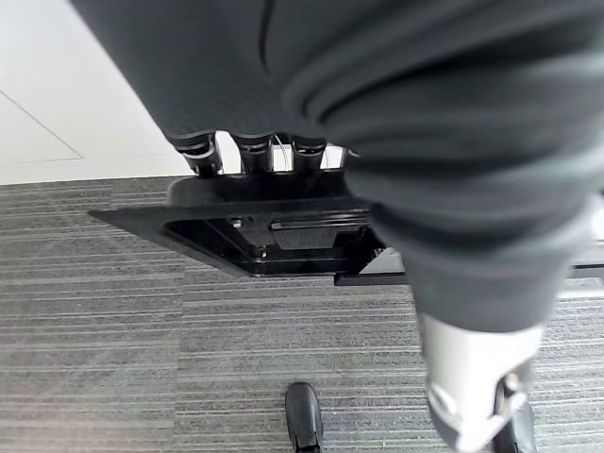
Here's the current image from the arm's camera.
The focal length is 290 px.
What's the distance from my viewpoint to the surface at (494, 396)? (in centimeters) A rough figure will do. 7
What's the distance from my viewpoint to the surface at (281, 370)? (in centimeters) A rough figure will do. 65
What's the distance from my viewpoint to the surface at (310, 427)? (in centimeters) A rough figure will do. 59
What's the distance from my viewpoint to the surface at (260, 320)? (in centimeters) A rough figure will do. 67
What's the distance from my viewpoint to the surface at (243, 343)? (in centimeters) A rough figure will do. 67
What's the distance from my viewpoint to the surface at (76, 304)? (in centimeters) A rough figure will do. 69
